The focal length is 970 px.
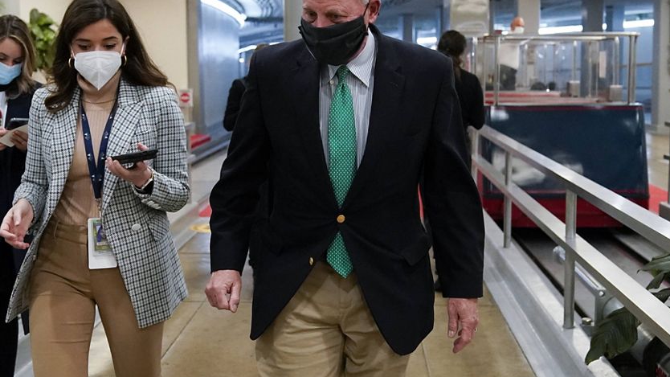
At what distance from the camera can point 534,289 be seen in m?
5.30

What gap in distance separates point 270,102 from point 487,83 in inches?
280

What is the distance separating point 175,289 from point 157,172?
387mm

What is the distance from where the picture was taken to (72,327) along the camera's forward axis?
2800 mm

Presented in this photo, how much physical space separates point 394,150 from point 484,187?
21.3 ft

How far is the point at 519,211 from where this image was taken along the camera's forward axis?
904 centimetres

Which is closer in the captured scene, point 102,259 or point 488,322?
point 102,259

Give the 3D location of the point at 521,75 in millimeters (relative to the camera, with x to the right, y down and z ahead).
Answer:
(1803, -1093, 9420)

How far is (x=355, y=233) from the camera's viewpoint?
7.97 feet

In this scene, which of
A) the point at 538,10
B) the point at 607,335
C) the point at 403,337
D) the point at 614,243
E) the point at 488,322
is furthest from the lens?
the point at 538,10

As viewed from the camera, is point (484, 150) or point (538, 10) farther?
point (538, 10)

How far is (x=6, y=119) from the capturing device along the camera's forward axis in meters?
3.48

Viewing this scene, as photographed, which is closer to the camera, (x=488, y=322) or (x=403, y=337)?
(x=403, y=337)

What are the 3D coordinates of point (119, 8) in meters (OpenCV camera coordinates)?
(-0.65, -0.54, 2.92)

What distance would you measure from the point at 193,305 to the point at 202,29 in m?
17.2

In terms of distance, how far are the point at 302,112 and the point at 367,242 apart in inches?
14.4

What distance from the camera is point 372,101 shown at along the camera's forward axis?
245cm

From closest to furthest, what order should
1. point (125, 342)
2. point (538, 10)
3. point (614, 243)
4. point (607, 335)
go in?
point (125, 342)
point (607, 335)
point (614, 243)
point (538, 10)

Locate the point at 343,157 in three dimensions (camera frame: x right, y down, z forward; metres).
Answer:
(0.02, -0.08, 2.46)

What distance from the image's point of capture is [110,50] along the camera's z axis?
290 centimetres

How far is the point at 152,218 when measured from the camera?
115 inches

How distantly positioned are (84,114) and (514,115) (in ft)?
21.7

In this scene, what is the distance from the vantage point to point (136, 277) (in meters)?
2.84
